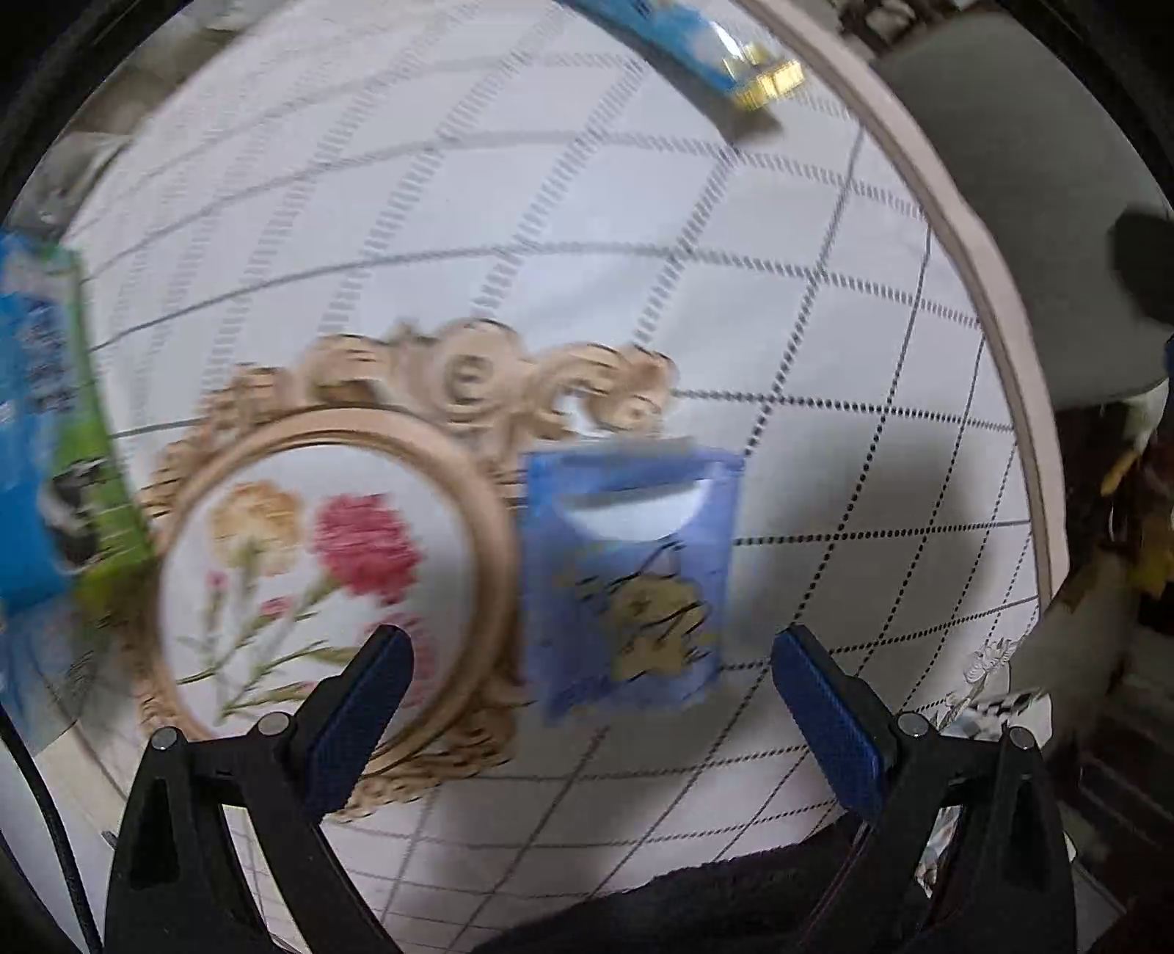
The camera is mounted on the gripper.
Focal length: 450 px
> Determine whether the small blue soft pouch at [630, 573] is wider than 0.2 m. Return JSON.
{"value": false}
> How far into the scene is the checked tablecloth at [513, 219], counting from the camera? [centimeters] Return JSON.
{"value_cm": 13.2}
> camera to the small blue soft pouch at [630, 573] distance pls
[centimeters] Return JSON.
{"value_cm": 14.6}
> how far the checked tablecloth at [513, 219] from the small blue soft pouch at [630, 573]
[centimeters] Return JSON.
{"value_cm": 12.7}
